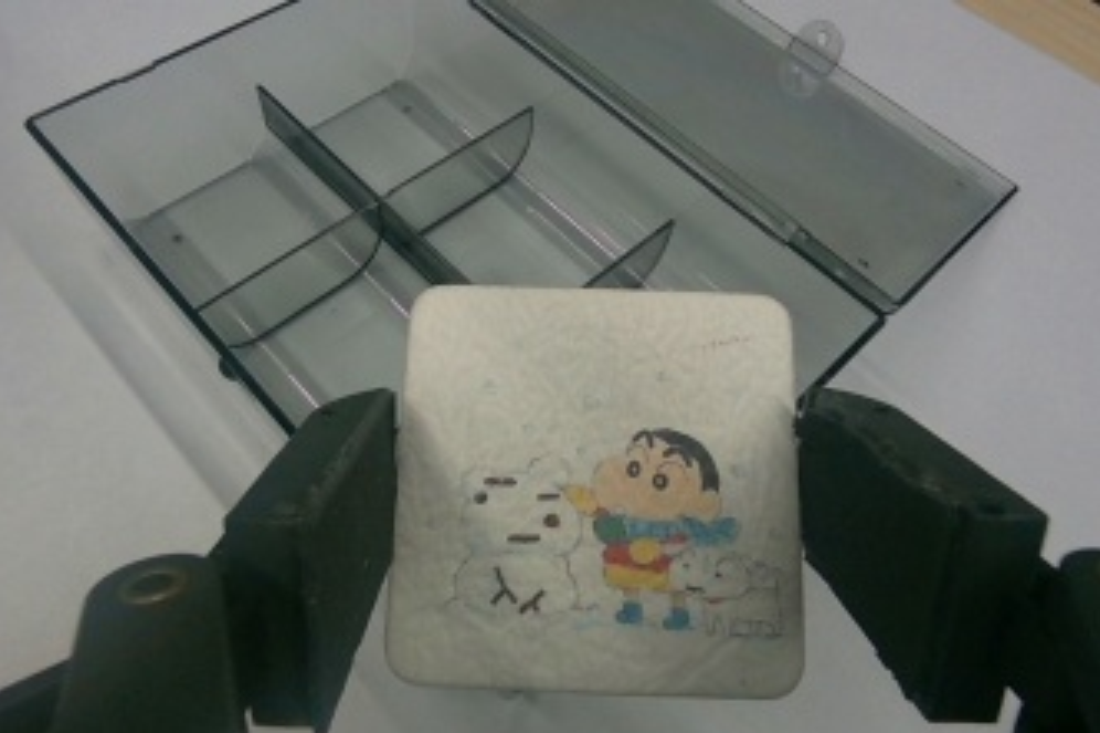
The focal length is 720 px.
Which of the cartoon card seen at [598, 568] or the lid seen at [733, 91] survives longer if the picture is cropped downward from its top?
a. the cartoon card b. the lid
a. the cartoon card
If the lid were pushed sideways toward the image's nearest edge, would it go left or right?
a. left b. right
b. right
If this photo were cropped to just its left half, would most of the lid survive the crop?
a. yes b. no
b. no
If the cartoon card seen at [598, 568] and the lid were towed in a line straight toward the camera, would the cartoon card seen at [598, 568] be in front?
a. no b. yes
b. yes
